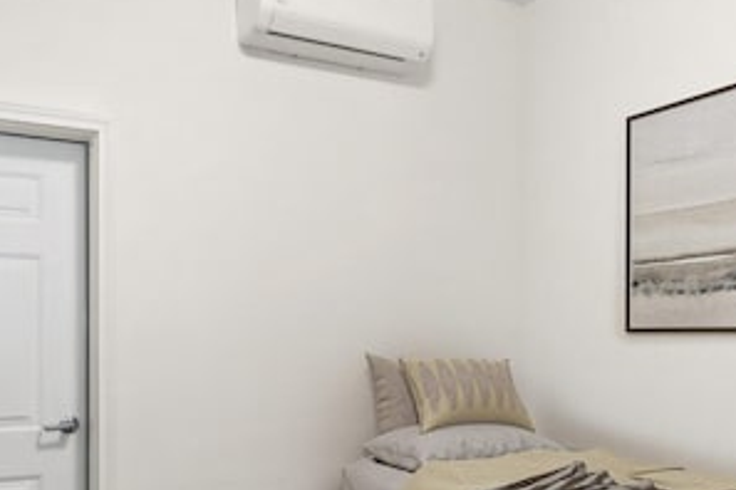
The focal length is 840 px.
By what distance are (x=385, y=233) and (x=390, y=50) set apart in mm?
737

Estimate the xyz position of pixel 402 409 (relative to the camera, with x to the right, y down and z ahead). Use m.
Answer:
(0.14, 0.65, 3.26)

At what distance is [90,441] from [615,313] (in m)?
2.08

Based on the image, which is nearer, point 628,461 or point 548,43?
point 628,461

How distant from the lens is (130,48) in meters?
3.09

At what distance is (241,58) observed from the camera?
329cm

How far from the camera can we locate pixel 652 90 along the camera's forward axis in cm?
329

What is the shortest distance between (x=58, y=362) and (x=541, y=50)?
8.08 ft

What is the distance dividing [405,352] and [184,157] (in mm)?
1205

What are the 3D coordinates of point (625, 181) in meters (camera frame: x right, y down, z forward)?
(1.03, -0.25, 3.37)

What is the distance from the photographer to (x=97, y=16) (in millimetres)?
3038

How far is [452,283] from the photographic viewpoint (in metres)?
3.69

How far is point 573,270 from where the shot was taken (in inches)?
142

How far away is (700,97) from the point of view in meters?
3.07

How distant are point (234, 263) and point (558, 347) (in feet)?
4.83

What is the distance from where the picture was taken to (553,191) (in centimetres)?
375

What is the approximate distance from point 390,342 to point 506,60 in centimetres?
145

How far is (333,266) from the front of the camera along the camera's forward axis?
3.41 meters

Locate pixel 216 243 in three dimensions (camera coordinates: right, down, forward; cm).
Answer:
(-57, 0, 317)

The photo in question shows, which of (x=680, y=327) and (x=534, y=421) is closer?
(x=680, y=327)
